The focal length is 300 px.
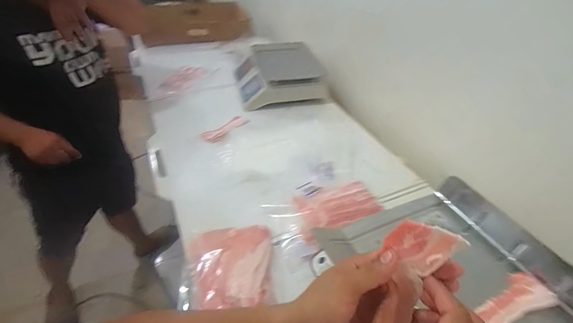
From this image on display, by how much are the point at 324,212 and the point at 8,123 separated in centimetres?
91.8

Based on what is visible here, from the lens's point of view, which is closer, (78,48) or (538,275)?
(538,275)

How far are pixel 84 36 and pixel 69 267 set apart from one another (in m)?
1.209

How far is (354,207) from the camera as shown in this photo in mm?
720

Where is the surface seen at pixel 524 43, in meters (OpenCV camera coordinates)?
(0.485, -0.241, 0.613)

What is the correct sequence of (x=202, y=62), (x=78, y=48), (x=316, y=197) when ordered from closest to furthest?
1. (x=316, y=197)
2. (x=78, y=48)
3. (x=202, y=62)

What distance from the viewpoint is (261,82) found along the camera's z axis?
3.682 feet

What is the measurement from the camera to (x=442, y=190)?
65.7cm

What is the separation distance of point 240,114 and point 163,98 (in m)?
0.339

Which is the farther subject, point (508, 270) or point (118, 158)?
point (118, 158)

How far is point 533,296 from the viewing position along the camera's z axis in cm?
47.3

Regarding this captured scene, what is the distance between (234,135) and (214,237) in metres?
0.392

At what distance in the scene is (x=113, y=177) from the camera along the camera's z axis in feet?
4.979

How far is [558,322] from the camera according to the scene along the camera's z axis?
1.500ft

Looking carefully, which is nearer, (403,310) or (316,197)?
(403,310)

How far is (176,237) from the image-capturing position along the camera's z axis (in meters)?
1.821

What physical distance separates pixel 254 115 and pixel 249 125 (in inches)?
3.14

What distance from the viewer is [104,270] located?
1626 millimetres

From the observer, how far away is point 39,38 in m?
0.883

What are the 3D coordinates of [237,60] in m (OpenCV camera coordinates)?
(-0.216, -0.443, 1.315)

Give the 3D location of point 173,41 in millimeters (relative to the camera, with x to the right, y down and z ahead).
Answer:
(-587, -624, 1567)

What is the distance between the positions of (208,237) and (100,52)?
0.807 meters

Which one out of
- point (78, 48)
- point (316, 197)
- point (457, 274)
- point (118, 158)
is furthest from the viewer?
point (118, 158)
